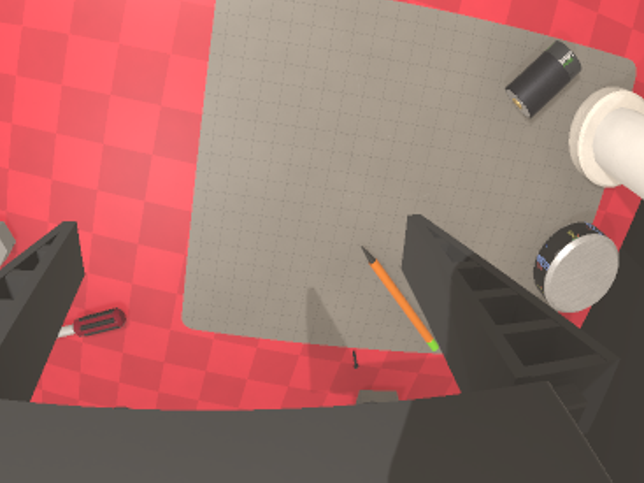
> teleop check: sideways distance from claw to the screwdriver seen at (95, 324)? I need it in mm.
135 mm left
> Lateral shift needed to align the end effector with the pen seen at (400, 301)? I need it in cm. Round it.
15 cm right
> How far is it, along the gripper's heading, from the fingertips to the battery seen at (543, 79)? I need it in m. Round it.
0.26 m
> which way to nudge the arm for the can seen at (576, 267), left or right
right
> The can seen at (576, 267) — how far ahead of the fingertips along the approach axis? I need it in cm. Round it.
25 cm
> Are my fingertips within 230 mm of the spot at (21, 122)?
no
